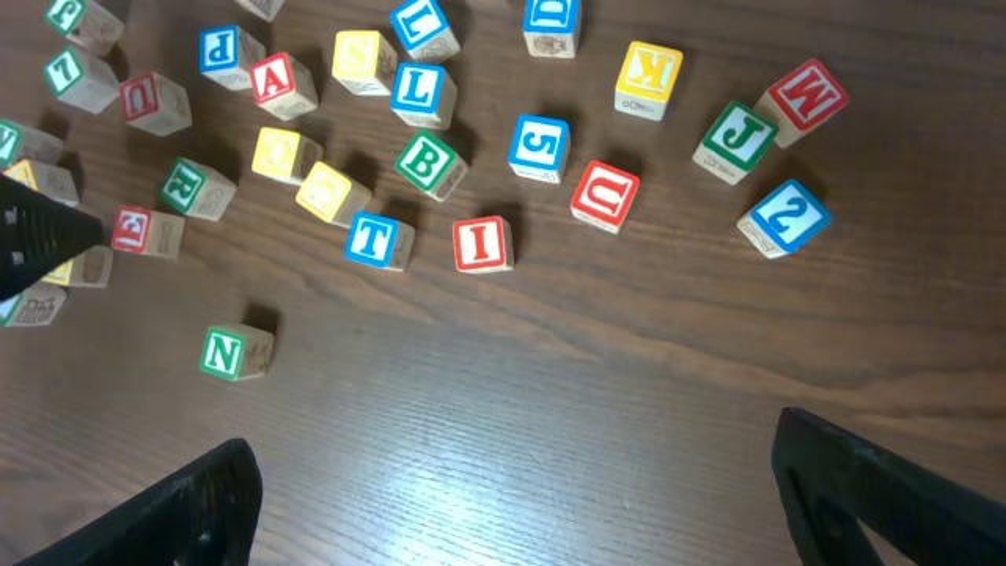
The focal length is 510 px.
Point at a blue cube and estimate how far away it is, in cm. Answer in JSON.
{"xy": [539, 148], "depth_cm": 29.3}
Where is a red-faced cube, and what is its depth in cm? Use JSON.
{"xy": [609, 186], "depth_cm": 28.4}
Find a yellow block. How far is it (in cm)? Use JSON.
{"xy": [651, 68], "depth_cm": 28.3}
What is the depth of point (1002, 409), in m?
0.268
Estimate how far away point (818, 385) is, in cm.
28.5
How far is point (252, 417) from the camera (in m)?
0.355
